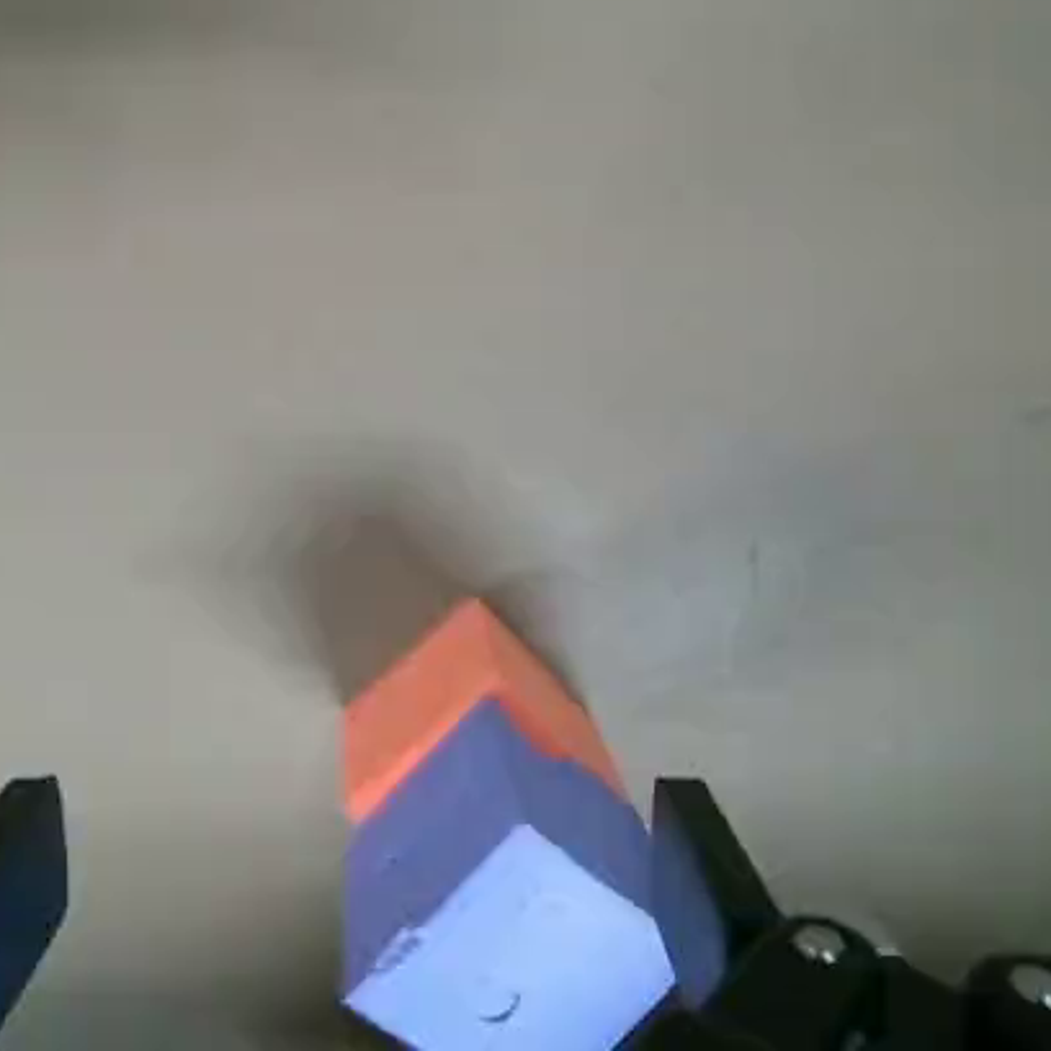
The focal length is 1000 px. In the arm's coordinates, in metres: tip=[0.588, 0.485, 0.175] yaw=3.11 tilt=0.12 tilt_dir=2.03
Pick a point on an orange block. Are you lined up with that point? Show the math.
Orange block: at (472, 658)
Where the gripper would land: (366, 493)
Offset right in the image ≈ 0.029 m
Offset up in the image ≈ -0.038 m
Image right, in the arm's axes = (cos(yaw), sin(yaw)) = (cos(3.11), sin(3.11)) = (-1.000, 0.032)
Image up, in the arm's axes = (-sin(yaw), cos(yaw)) = (-0.032, -1.000)
Move = offset right * image right + offset up * image up = 0.029 * (-1.000, 0.032) + (-0.038) * (-0.032, -1.000) = (-0.028, 0.039) m
New position = tip + move = (0.588, 0.485) + (-0.028, 0.039) = (0.560, 0.524) m
Distance to move = sqrt((-0.028)^2 + 0.039^2) = 0.048 m
Lined up (within 0.02 m)? 0.048 >= 0.02, so no
